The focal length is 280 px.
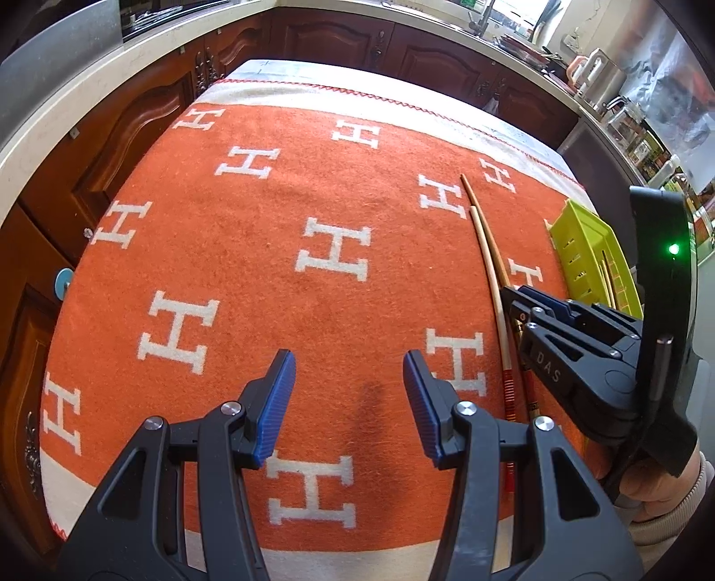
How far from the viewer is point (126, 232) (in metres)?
0.15

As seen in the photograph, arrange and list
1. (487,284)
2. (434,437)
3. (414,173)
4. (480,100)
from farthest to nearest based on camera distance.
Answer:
1. (480,100)
2. (414,173)
3. (487,284)
4. (434,437)

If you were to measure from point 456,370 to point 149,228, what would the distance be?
237 mm

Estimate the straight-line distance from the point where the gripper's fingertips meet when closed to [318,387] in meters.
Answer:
0.03

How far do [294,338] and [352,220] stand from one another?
9.6 centimetres

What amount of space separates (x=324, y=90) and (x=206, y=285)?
29.1 centimetres

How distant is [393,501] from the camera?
11.5cm

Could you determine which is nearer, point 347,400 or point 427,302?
point 347,400

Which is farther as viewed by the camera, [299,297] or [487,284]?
[487,284]

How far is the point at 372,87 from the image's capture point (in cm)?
33.1

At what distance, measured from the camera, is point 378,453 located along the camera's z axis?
0.13 meters

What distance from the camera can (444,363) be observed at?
0.16 meters

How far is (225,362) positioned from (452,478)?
151 mm

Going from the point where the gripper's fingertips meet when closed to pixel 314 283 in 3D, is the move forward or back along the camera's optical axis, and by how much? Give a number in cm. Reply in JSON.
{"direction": "forward", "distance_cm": 3.8}

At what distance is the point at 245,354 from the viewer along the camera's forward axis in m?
0.14

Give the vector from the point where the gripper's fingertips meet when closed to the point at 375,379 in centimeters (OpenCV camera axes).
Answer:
(1.4, 2.1, 1.8)

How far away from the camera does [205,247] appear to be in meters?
0.16

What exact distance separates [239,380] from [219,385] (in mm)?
12

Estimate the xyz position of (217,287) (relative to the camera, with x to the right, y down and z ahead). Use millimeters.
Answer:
(-81, 4, 154)

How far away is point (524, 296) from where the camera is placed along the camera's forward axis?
165 mm

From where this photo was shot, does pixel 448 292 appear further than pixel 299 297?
Yes

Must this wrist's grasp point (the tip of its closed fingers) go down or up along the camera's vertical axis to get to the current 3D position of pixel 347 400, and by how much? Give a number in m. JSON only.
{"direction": "down", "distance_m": 0.031}

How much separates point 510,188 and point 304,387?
306 mm

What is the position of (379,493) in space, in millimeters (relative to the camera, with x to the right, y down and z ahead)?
(16, 116, 117)

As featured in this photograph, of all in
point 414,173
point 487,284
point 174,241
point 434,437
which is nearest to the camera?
point 434,437

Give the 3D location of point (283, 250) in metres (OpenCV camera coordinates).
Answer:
(-0.044, -0.019, 0.175)

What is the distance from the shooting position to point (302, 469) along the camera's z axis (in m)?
0.12
